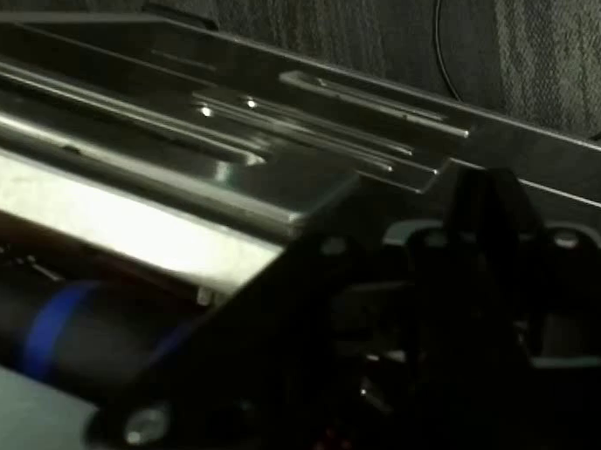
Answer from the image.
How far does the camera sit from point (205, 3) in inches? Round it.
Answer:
48 inches.
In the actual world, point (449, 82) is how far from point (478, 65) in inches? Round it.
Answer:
2 inches.
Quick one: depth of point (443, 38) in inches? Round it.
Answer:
41 inches.
